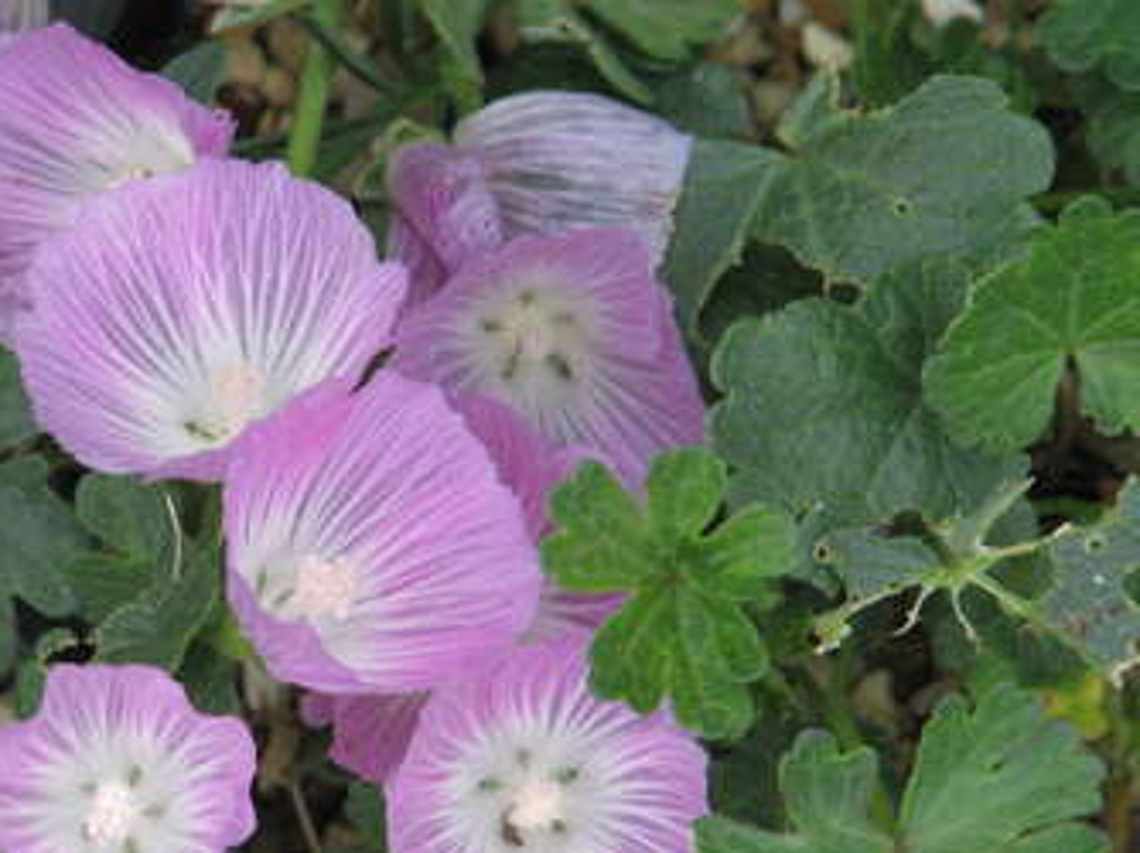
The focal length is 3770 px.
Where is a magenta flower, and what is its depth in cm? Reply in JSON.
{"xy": [199, 315], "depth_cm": 44.6}
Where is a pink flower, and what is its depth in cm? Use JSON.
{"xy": [547, 827], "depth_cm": 46.5}
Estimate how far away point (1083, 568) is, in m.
0.495
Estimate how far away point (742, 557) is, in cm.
43.5
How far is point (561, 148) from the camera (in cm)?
49.4
